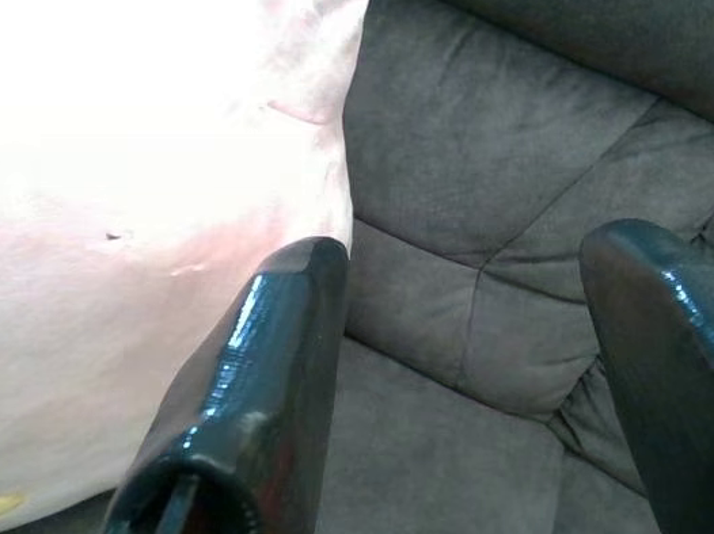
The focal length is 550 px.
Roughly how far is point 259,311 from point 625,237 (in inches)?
2.24

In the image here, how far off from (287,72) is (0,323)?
0.15 meters

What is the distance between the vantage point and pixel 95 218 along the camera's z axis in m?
0.17

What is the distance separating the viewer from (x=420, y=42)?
0.45 m

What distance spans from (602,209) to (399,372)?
0.792ft

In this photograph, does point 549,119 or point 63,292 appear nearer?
point 63,292

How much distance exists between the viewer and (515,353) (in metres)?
0.51

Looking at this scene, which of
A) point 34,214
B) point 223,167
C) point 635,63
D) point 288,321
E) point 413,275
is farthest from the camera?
point 413,275

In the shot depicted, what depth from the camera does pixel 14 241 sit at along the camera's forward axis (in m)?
0.16

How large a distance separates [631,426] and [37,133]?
0.17m

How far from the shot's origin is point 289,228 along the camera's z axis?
243 mm

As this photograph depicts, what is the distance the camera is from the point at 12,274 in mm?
165

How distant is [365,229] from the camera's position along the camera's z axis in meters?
0.51

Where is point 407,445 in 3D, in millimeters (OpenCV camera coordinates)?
(46, 157, 479)

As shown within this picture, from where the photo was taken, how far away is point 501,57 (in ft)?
1.45

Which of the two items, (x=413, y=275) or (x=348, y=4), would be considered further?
(x=413, y=275)

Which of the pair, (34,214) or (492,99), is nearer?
(34,214)

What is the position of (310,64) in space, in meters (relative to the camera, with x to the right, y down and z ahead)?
(-0.021, -0.093, 0.251)

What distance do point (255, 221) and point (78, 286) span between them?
0.07 m

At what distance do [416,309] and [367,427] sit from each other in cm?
11.7

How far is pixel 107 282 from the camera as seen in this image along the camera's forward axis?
0.18 m

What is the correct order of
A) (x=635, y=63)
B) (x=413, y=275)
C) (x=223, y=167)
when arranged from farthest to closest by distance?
(x=413, y=275) > (x=635, y=63) > (x=223, y=167)

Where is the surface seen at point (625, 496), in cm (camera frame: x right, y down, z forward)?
(26.1, 22.4, 51.3)
